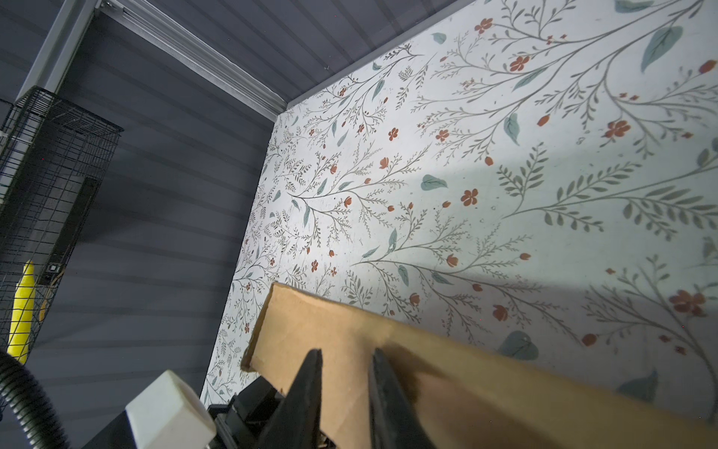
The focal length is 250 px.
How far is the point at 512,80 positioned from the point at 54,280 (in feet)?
1.88

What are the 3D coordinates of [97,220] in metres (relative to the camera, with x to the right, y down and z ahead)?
(-0.448, 0.004, 0.454)

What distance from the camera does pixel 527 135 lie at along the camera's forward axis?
0.23m

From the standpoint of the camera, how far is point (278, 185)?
0.54 metres

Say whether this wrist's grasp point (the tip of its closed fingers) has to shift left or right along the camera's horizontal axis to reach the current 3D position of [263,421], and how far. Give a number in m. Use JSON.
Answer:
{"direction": "left", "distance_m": 0.057}

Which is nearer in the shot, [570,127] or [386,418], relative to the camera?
[386,418]

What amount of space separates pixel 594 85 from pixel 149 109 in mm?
672

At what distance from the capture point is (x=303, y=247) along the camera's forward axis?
0.42 m

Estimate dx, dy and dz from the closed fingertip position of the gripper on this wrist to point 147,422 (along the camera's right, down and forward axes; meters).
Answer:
(-0.085, 0.033, 0.015)

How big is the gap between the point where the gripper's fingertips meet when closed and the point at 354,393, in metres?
0.01

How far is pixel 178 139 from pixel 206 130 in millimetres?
62

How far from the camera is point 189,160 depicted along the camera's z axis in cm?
55.2

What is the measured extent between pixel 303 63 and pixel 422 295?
0.50m

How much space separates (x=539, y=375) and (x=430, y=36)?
390 millimetres

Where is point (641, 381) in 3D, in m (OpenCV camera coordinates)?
(0.173, 0.089, 0.147)

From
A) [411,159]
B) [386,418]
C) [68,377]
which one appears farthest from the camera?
[68,377]

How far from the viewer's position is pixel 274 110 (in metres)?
0.67

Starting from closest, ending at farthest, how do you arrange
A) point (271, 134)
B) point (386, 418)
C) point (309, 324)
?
1. point (386, 418)
2. point (309, 324)
3. point (271, 134)

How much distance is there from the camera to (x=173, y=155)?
20.94 inches

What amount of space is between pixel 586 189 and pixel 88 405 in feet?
2.52

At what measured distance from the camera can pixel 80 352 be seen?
17.43 inches

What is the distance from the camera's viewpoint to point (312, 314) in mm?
128

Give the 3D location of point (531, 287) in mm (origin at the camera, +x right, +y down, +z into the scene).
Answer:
(144, 49, 194)

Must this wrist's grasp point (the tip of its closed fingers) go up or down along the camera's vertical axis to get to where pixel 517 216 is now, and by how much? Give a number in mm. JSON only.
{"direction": "up", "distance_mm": 53}

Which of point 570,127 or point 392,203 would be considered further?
point 392,203

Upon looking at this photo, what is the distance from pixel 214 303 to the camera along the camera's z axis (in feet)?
1.93

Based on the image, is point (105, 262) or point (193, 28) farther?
point (193, 28)
